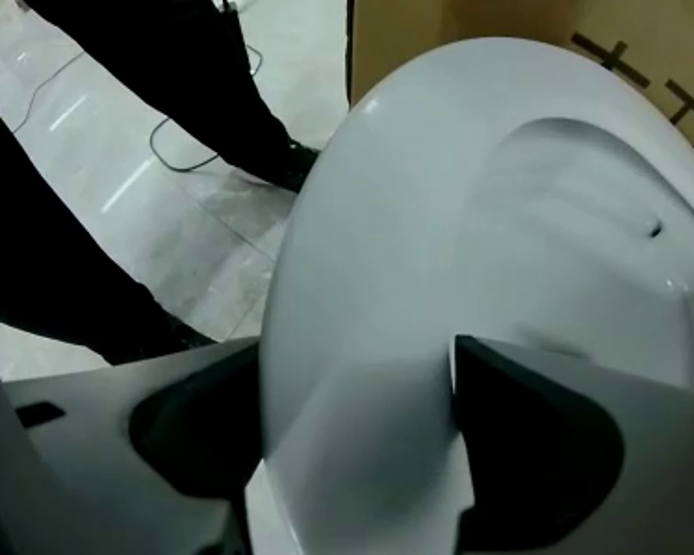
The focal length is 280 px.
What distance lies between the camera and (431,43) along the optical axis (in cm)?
20.8

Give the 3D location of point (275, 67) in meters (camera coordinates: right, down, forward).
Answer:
(-0.233, -0.616, 0.675)

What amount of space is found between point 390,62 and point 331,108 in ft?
1.41

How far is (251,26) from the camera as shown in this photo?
0.72m

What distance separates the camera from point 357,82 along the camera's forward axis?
1.054ft

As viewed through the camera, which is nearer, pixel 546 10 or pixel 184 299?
pixel 546 10

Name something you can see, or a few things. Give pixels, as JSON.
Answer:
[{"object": "seat", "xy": [370, 270]}]

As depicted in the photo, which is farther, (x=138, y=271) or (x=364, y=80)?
(x=138, y=271)

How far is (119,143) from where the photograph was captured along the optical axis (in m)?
0.63

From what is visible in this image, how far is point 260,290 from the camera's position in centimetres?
56.0

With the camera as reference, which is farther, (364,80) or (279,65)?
(279,65)

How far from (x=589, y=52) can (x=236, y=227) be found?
634 mm

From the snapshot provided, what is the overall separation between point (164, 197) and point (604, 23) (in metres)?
0.81

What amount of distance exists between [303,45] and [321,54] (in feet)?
0.29

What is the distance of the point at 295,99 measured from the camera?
64.7 cm

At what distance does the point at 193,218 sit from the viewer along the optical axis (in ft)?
1.93

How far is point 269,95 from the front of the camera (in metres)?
0.66

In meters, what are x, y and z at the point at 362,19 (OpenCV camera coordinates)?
(0.013, -0.285, 0.226)
